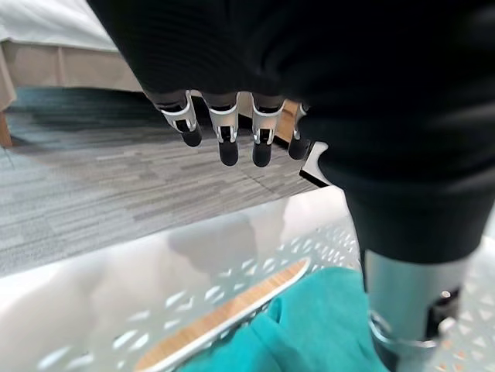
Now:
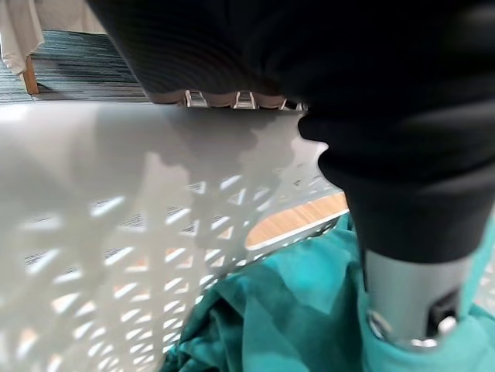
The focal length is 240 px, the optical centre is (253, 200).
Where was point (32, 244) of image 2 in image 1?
out of view
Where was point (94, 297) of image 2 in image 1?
out of view
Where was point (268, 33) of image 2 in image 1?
on the gripper
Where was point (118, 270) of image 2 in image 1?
out of view
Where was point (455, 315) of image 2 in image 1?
on the gripper
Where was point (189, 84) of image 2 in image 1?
on the gripper
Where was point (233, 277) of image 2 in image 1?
out of view
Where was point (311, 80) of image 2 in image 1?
on the gripper
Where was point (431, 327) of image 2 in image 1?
on the gripper
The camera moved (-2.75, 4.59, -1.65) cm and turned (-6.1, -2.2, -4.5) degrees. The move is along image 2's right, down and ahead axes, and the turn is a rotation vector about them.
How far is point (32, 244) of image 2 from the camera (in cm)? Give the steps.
Match in image 1: out of view, so can't triangulate
Depth ~ 5.8 cm
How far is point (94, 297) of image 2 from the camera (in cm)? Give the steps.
Match in image 1: out of view, so can't triangulate
Depth ~ 8.0 cm
